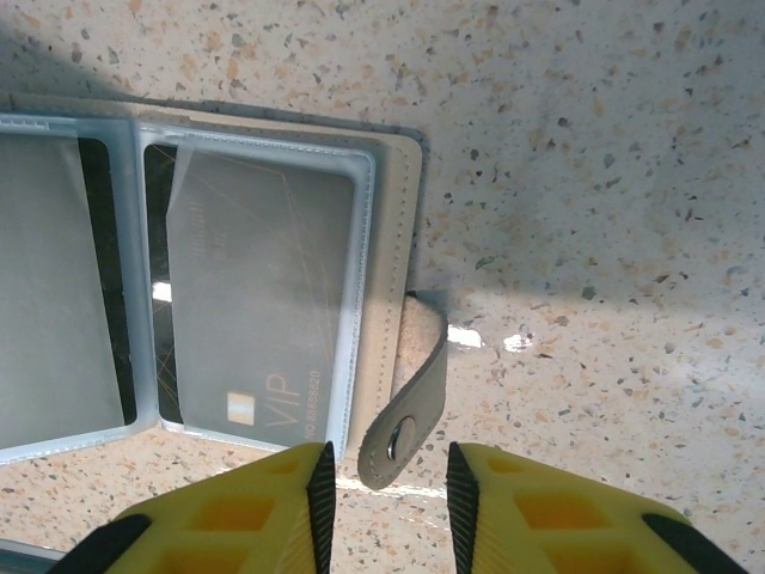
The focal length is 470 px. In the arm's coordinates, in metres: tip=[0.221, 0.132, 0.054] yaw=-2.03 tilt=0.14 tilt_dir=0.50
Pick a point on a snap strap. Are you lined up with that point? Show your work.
Snap strap: at (409, 401)
Spot straight below the gripper: (392, 455)
Gap right in the image ≈ 0.002 m
Gap up in the image ≈ 0.007 m
Image right, in the arm's axes = (cos(yaw), sin(yaw)) = (cos(-2.03), sin(-2.03)) = (-0.443, -0.896)
Image up, in the arm's axes = (-sin(yaw), cos(yaw)) = (0.896, -0.443)
Move = gap right × image right + gap up × image up = 0.002 × (-0.443, -0.896) + 0.007 × (0.896, -0.443) = (0.005, -0.005) m
Target = tip + move = (0.221, 0.132) + (0.005, -0.005) = (0.226, 0.127) m
Length of the move = √(0.005² + (-0.005)²) = 0.007 m
Lined up (within 0.02 m)? 0.007 < 0.02, so yes
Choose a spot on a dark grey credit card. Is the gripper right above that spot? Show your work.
Dark grey credit card: at (257, 300)
Spot straight below the gripper: (392, 455)
Gap right in the image ≈ -0.045 m
Gap up in the image ≈ 0.014 m
Image right, in the arm's axes = (cos(yaw), sin(yaw)) = (cos(-2.03), sin(-2.03)) = (-0.443, -0.896)
Image up, in the arm's axes = (-sin(yaw), cos(yaw)) = (0.896, -0.443)
Move = gap right × image right + gap up × image up = -0.045 × (-0.443, -0.896) + 0.014 × (0.896, -0.443) = (0.032, 0.034) m
Target = tip + move = (0.221, 0.132) + (0.032, 0.034) = (0.253, 0.166) m
Length of the move = √(0.032² + 0.034²) = 0.047 m
Lined up (within 0.02 m)? 0.047 ≥ 0.02, so no
